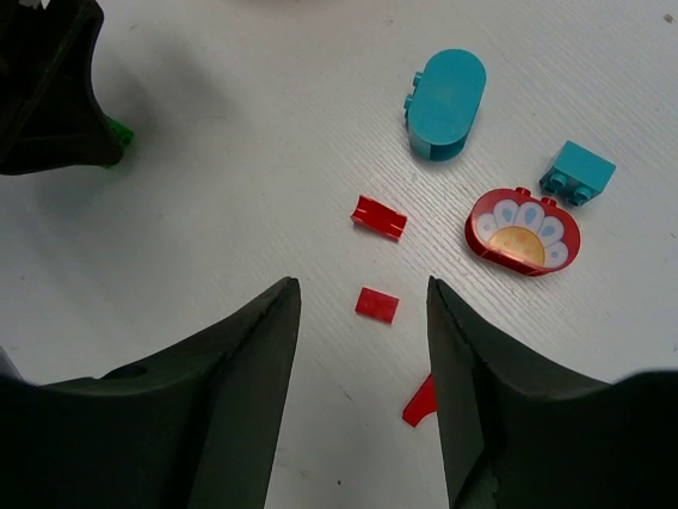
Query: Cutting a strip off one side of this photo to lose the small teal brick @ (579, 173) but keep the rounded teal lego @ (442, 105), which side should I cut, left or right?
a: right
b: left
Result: a: right
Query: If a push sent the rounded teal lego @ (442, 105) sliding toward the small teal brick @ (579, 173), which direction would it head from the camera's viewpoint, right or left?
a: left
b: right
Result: b: right
